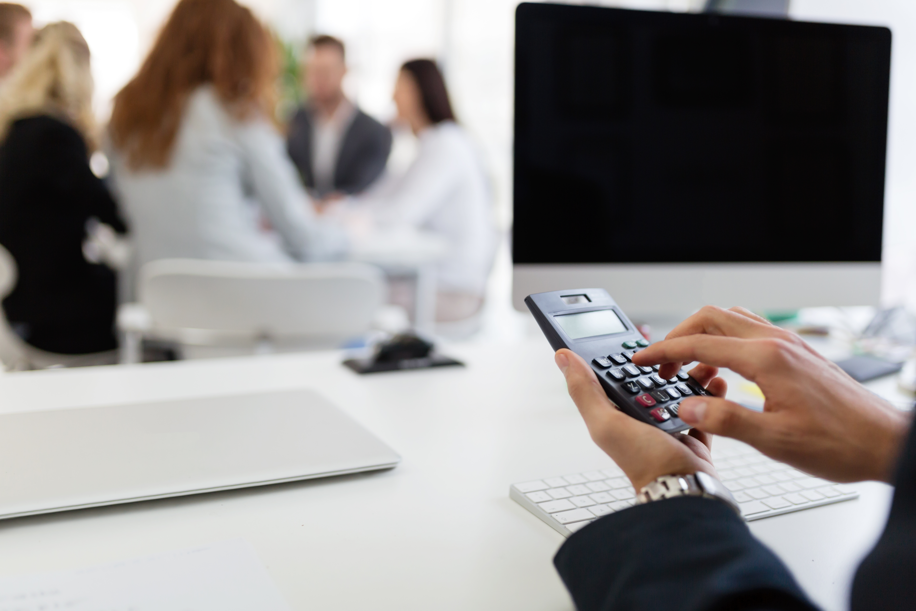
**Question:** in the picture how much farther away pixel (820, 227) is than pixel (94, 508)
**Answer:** About 40.3 cm.

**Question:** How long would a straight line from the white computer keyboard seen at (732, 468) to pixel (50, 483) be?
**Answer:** About 52.2 cm.

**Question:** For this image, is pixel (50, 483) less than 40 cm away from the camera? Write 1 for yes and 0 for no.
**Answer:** 0

